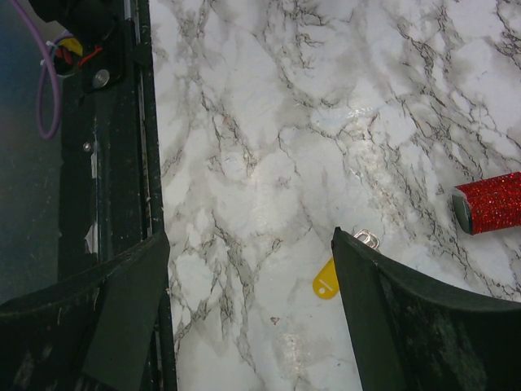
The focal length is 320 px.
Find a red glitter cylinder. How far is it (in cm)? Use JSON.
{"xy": [487, 204], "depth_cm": 22.6}
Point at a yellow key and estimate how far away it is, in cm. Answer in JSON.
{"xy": [326, 287], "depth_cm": 28.1}
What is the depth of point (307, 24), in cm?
36.2
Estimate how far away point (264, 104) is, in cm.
35.3
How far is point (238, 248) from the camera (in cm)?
31.9
